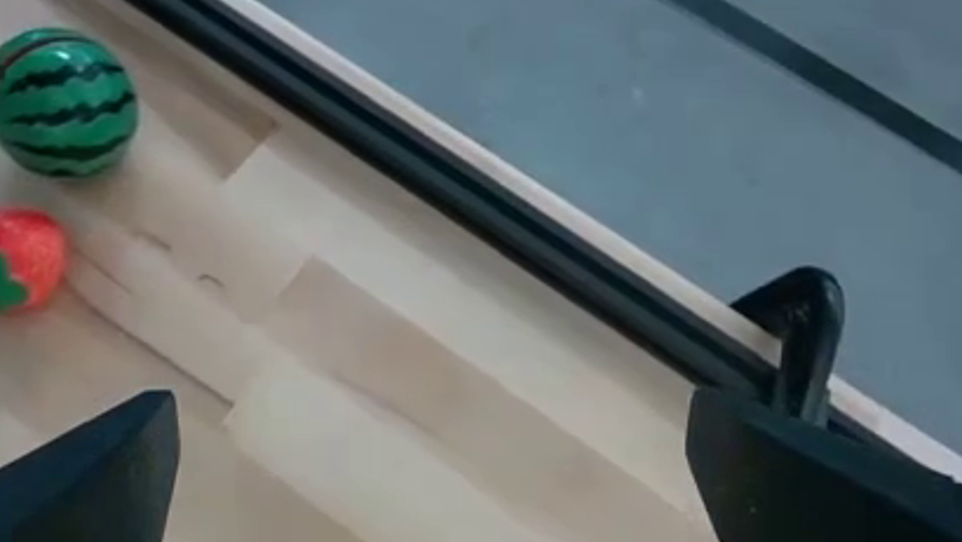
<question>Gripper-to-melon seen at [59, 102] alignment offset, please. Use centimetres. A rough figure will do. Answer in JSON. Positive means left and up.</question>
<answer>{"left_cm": 14, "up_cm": 2}</answer>
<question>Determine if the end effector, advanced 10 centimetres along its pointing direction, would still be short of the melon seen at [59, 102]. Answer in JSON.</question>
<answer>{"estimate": true}</answer>
